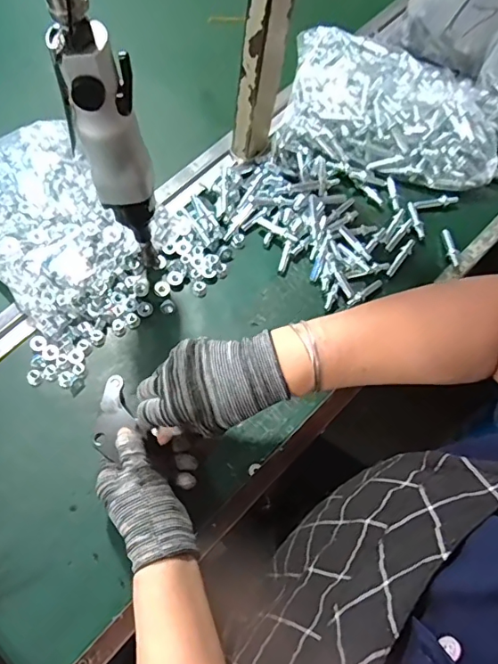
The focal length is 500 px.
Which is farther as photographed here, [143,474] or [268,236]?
[268,236]

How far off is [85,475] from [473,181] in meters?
0.552

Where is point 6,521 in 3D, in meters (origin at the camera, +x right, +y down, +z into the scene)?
(-0.228, 0.178, 0.426)

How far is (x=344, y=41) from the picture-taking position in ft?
2.254

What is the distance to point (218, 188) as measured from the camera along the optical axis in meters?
0.600

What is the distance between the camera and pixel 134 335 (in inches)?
20.61

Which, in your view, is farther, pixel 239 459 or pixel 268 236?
pixel 268 236

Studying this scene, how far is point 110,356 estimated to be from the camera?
0.506 metres

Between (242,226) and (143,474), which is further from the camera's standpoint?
(242,226)

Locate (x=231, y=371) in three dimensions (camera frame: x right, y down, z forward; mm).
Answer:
(-15, 32, 388)

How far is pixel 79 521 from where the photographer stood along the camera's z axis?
43.4cm

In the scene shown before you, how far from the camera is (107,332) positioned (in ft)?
1.688

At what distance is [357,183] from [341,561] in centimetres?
46.4

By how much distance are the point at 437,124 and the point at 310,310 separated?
0.896ft

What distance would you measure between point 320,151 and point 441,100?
0.151m

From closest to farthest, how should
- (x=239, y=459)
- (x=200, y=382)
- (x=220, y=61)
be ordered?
1. (x=200, y=382)
2. (x=239, y=459)
3. (x=220, y=61)

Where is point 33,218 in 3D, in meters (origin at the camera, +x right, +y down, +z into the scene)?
(-0.232, -0.119, 0.528)

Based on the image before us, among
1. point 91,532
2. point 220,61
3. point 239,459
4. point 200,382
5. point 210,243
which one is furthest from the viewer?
point 220,61

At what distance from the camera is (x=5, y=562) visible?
1.345 feet

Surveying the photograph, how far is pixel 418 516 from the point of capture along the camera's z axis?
28.1 cm

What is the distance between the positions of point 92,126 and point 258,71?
9.00 inches

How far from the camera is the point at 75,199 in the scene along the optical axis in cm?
54.2

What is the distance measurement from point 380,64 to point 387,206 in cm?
18.9
